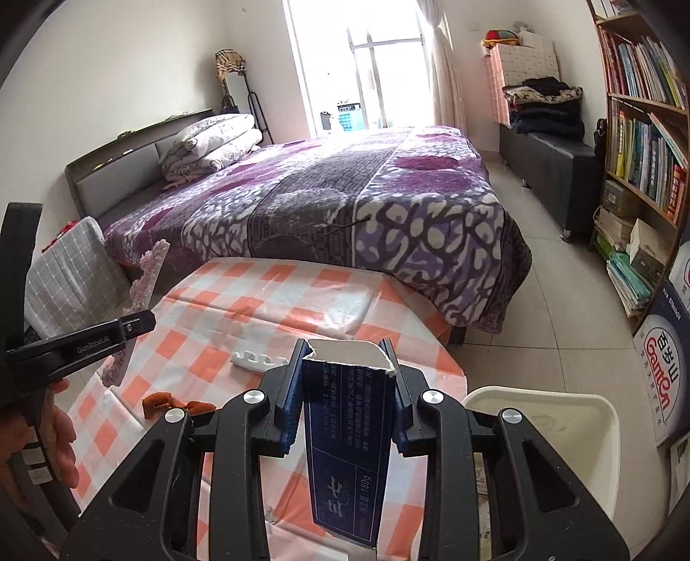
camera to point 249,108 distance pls ~2233 millimetres.
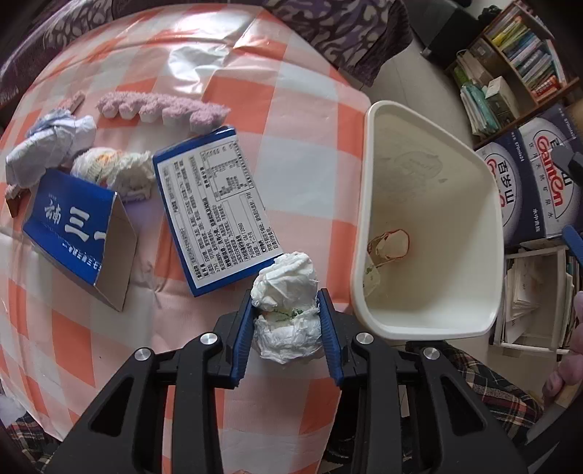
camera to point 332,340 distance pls ~80 millimetres.
